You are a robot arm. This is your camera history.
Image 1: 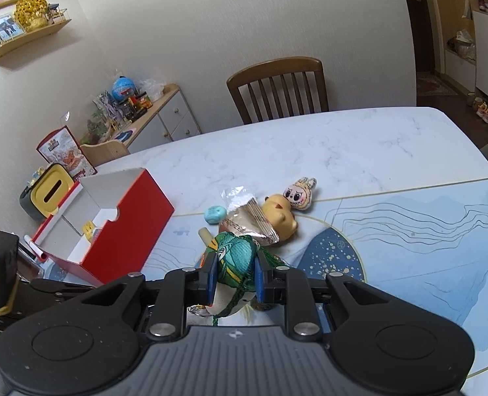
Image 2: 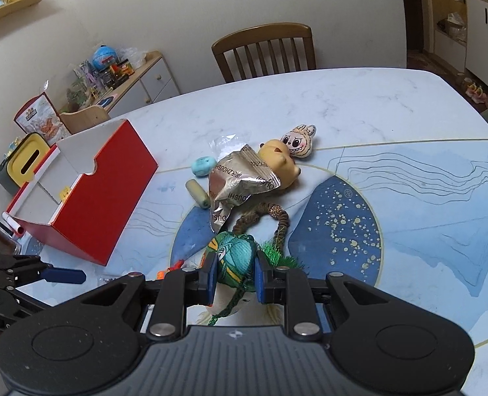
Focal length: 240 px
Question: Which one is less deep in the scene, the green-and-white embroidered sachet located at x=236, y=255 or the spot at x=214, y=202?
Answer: the green-and-white embroidered sachet located at x=236, y=255

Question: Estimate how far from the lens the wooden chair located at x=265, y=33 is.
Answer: 35.0 inches

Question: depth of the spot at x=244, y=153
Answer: 12.1 inches

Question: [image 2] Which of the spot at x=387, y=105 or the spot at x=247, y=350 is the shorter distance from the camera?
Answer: the spot at x=247, y=350

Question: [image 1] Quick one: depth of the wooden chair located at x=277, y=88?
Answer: 42.8 inches

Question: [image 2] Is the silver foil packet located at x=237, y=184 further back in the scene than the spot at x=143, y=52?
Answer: no

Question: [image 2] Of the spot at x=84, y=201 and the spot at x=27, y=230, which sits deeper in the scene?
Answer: the spot at x=27, y=230

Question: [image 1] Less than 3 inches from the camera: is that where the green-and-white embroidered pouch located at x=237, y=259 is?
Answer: no

